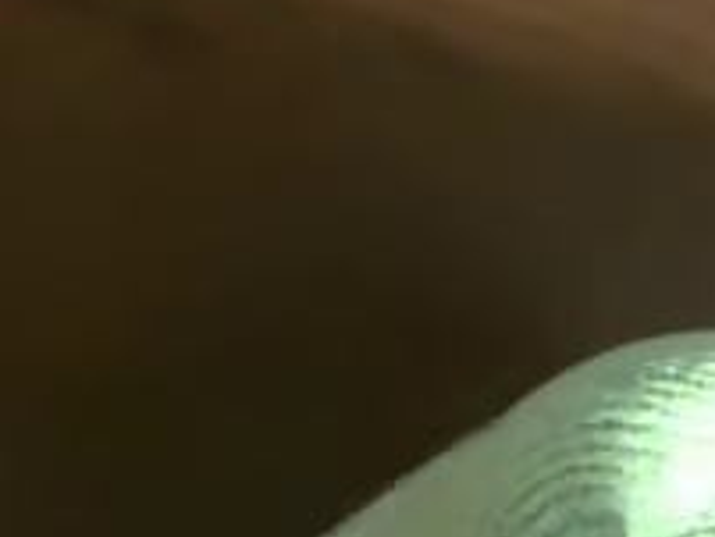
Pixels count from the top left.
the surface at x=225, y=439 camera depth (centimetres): 29.8
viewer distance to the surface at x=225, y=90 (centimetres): 30.2
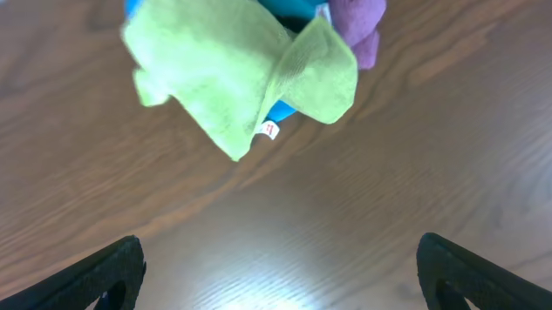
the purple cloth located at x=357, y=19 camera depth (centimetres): 24.6
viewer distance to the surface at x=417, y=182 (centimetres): 30.6
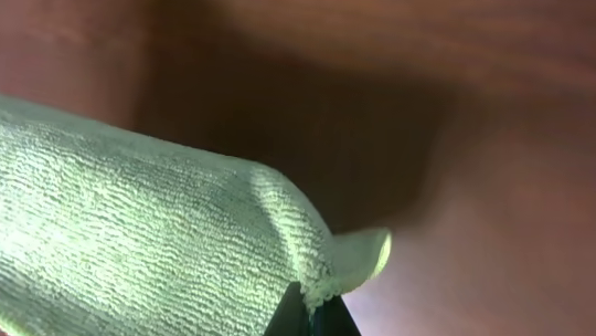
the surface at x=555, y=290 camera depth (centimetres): 22.3
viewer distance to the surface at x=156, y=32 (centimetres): 36.8
